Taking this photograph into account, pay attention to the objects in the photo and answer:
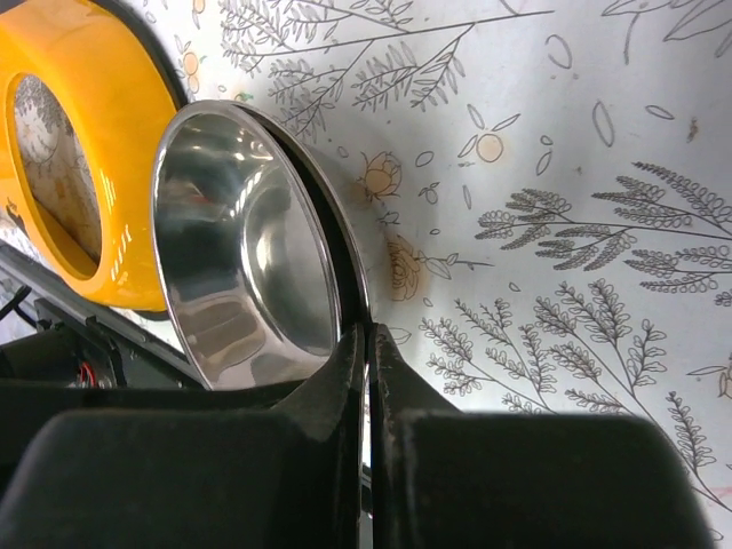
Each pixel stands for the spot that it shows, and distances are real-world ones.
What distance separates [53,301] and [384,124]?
49.1 centimetres

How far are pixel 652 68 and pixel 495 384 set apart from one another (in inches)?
4.52

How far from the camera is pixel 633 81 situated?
120 mm

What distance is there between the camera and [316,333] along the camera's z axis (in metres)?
0.215

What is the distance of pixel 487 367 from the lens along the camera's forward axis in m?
0.173

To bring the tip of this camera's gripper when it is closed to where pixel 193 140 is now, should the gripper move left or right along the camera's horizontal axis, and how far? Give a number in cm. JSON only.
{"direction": "left", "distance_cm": 7.2}

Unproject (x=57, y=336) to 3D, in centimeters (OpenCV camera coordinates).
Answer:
(-32.1, 5.9, 45.5)

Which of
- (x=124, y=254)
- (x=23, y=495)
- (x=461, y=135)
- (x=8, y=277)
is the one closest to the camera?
(x=23, y=495)

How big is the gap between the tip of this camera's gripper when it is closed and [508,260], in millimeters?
56

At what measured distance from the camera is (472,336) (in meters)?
0.173

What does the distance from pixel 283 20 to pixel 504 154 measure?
0.114 m

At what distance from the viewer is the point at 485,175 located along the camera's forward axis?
15.3 cm

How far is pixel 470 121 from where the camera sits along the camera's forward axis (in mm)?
150

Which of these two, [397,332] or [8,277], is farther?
[8,277]

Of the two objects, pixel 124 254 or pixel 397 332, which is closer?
pixel 397 332

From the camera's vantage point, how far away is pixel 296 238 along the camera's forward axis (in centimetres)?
20.5

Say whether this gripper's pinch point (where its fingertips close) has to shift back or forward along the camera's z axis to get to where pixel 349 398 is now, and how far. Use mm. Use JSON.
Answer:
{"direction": "back", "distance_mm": 64}

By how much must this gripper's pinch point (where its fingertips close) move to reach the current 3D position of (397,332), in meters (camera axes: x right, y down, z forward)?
(0.014, 0.004, 0.048)

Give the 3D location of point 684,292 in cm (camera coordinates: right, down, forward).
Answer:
(8.9, 0.4, 12.6)

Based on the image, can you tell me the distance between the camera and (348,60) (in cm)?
17.3

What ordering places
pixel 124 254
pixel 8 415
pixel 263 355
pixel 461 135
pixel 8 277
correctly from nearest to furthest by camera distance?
pixel 8 415, pixel 461 135, pixel 263 355, pixel 124 254, pixel 8 277

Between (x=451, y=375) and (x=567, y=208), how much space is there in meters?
0.082

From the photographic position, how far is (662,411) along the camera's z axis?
0.454 ft

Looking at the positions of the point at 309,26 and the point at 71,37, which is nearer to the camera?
the point at 309,26

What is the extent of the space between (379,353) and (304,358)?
117 mm

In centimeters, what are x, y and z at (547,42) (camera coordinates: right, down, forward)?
(5.2, -6.9, 13.0)

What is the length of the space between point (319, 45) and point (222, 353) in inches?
5.92
